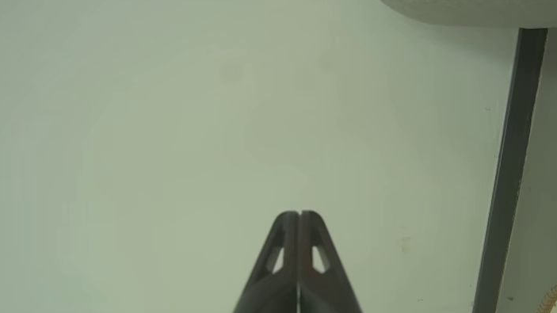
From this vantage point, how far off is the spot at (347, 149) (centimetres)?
~59.6 centimetres.
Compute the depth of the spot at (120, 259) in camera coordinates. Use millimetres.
~624 millimetres.
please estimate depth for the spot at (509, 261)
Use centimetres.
~66.6 centimetres.
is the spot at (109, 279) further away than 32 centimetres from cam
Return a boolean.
True
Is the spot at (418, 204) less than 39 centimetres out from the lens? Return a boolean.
False
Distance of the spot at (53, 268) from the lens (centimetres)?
~61.8 centimetres.
